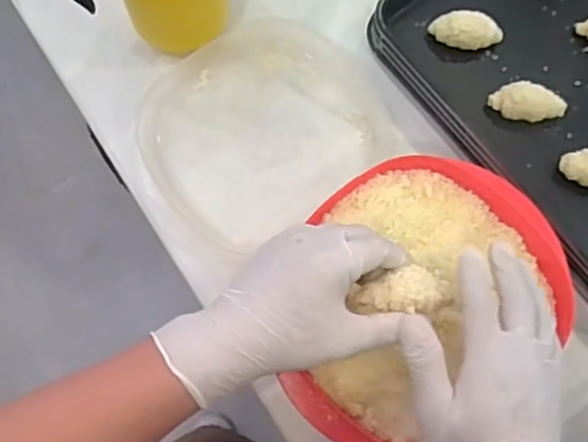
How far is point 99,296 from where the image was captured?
1.592 m

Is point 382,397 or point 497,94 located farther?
point 497,94

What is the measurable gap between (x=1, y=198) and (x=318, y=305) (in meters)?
1.435

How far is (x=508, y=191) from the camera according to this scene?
51.8cm

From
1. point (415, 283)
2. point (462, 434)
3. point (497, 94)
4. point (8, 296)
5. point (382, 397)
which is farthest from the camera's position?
point (8, 296)

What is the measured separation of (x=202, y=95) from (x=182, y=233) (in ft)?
0.449

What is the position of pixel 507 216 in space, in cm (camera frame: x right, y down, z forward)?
(17.7, -0.4, 52.1)

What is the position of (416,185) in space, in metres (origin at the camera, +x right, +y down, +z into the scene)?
(0.101, -0.029, 0.518)

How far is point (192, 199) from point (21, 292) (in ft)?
3.837

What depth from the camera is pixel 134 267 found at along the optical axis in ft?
5.252

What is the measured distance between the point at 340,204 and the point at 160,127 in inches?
7.81

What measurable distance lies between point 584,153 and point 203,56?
366 millimetres

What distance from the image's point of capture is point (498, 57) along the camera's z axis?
60.8cm

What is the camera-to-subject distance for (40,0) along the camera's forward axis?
25.53 inches

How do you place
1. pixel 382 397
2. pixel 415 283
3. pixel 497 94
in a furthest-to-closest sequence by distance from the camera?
pixel 497 94 > pixel 382 397 > pixel 415 283

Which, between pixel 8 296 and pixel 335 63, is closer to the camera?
pixel 335 63

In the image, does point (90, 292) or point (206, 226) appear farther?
point (90, 292)

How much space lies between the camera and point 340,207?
20.13 inches

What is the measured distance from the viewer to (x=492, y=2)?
0.623m

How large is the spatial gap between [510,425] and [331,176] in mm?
301

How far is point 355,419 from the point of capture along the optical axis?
470 mm

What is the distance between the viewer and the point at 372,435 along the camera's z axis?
469 mm

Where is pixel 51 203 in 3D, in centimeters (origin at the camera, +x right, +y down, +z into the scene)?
(-61.7, -4.3, 159.8)
